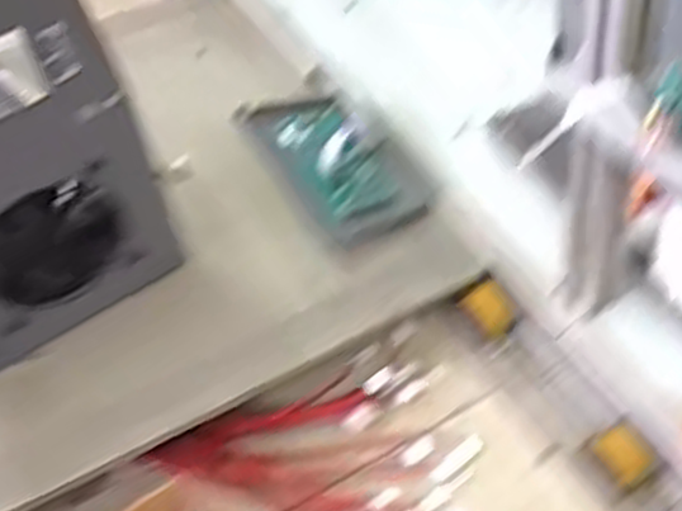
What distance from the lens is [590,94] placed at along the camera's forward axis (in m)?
0.646

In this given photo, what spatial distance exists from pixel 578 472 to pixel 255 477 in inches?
10.93

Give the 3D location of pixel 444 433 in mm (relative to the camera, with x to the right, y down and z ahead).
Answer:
(92, 158, 827)

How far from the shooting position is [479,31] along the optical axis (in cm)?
113.6

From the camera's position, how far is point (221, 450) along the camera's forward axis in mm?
846

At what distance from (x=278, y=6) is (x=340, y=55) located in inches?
4.38

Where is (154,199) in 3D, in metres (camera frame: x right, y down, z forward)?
(-0.154, -0.046, 0.844)

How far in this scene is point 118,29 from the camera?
46.60 inches

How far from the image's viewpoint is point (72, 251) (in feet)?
2.714

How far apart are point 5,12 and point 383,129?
40.6cm

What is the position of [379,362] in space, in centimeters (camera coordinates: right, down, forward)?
(3.8, 10.1, 89.4)

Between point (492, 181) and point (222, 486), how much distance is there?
38.7cm

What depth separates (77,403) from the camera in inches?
32.24

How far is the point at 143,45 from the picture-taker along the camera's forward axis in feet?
3.809

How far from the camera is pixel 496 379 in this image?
2.802 ft

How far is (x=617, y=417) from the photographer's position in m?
0.774

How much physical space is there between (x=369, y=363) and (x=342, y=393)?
1.67 inches

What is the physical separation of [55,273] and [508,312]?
0.391 metres
